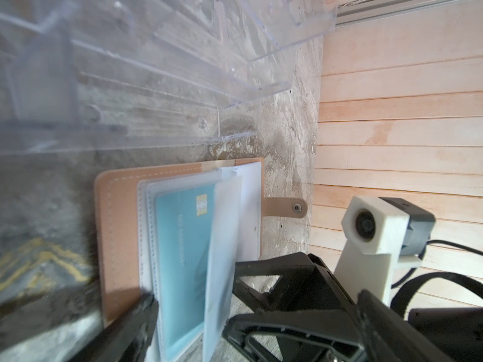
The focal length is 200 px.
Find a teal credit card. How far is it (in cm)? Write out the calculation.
Pixel: (183, 209)
Endpoints: (184, 190), (184, 347)
Size in the image = 347 - 190 = 157 px
Physical size ≈ 8.4 cm
Depth = focal length × physical size / size in the image = 200 × 8.4 / 157 = 10.7 cm
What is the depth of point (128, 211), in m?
0.083
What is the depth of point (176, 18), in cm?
10.3
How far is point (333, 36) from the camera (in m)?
0.575
